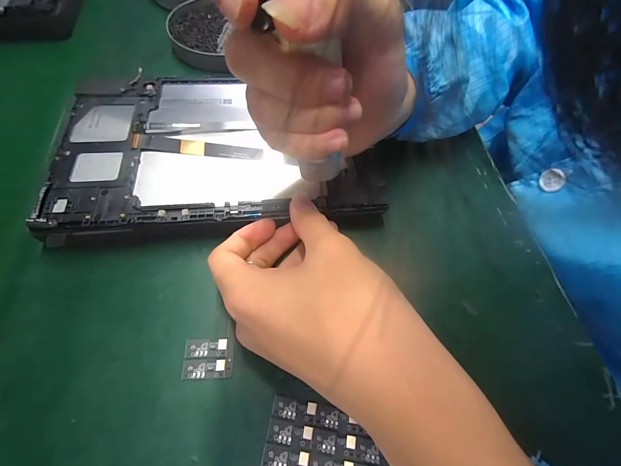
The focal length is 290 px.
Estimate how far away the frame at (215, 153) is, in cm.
23.8
